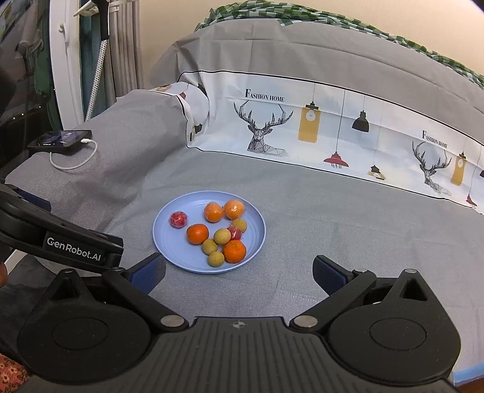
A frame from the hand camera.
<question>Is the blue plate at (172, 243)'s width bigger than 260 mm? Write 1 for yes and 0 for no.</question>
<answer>0</answer>
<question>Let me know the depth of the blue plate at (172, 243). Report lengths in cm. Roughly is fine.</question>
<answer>38 cm</answer>
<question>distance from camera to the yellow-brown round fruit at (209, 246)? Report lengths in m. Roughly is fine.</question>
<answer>0.36 m</answer>
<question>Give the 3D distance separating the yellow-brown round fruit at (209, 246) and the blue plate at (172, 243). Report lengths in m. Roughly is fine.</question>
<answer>0.07 m</answer>
